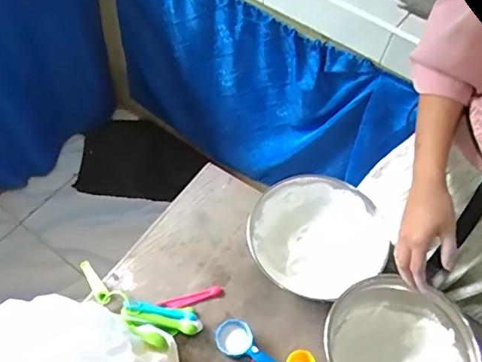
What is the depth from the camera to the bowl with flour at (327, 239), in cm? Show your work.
Edges: (246, 241), (390, 241)
True size parallel to the image plane ≈ 26.3 cm
Apparent size = 390 - 246 = 144 px
Focal length ≈ 520 px
Depth = focal length * true size / apparent size = 520 * 26.3 / 144 = 95.0 cm
